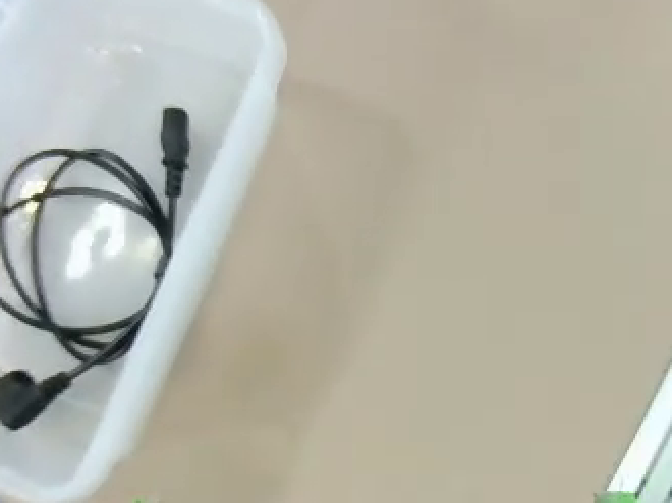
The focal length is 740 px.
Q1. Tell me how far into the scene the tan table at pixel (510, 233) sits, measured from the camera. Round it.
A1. 20 in.

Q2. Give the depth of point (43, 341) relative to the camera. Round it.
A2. 20 in.

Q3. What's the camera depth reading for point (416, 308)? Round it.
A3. 20 in.

